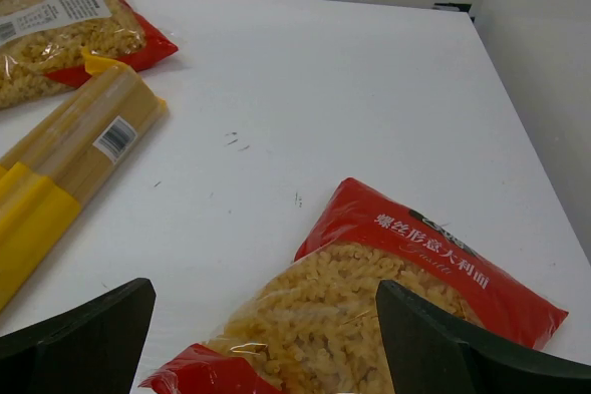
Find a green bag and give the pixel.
no green bag in view
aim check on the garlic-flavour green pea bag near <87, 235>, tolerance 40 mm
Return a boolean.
garlic-flavour green pea bag not visible
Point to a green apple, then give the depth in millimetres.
not found
